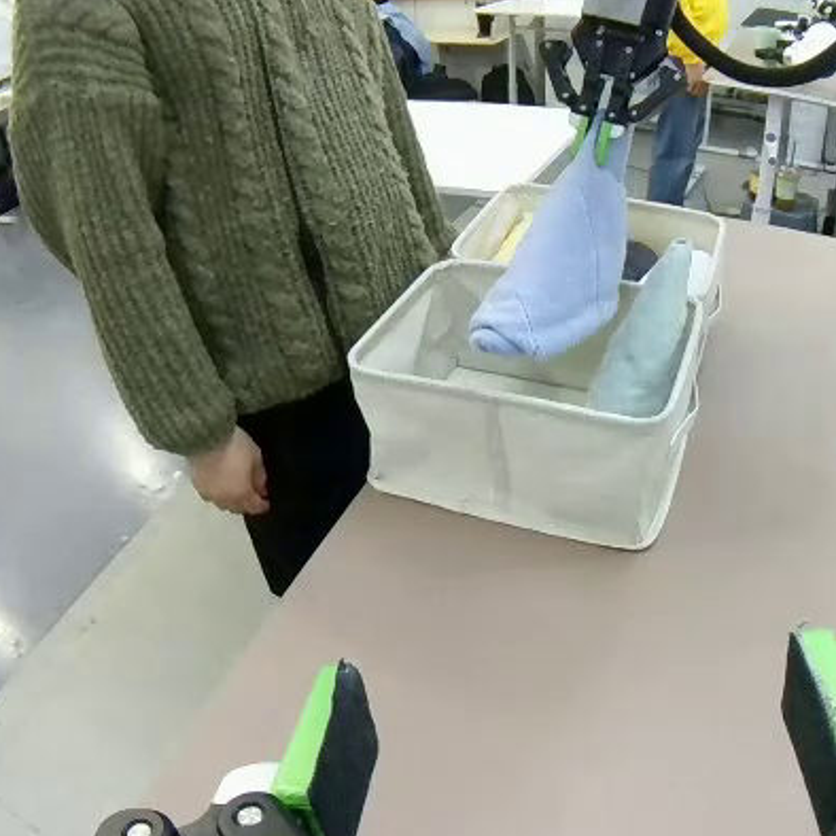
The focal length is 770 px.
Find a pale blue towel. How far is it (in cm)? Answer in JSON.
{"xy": [633, 385], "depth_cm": 65.4}
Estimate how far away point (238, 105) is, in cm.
59.8
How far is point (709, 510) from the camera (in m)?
0.690
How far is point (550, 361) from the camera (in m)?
0.822
